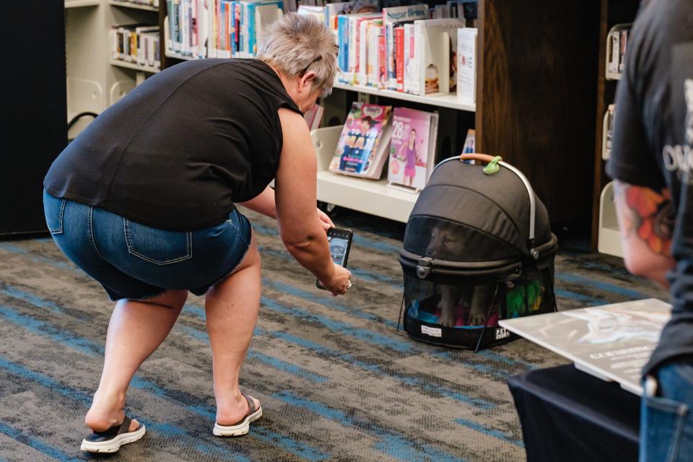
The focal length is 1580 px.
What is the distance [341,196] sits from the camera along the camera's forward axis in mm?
7002

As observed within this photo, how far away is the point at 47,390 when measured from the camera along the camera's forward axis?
4116 mm

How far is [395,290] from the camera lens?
557 cm

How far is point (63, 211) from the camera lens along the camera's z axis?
329 cm

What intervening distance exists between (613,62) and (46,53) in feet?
7.36

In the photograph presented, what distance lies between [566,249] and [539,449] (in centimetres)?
430

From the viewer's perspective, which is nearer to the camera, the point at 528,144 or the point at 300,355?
the point at 300,355

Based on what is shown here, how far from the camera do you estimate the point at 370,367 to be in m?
4.41

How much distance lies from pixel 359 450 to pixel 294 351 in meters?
1.09

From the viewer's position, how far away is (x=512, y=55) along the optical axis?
5.96 meters

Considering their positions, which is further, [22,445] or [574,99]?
[574,99]

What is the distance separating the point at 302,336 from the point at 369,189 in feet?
6.73

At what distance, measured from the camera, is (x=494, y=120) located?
5980 mm

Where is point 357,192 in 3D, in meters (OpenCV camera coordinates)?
(0.05, -0.17, 6.86)

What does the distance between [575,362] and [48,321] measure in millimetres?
3170

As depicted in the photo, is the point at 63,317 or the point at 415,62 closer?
the point at 63,317

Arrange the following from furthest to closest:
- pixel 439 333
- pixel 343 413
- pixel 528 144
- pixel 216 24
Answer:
pixel 216 24 > pixel 528 144 > pixel 439 333 > pixel 343 413

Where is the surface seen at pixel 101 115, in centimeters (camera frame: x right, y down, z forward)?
(-53, -25, 339)

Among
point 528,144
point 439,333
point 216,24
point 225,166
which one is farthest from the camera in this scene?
point 216,24

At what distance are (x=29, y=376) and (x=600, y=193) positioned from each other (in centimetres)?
271

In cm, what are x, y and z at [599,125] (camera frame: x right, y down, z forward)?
(96, -40, 602)

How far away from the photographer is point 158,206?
3.20 meters

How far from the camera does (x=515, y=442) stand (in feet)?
11.9
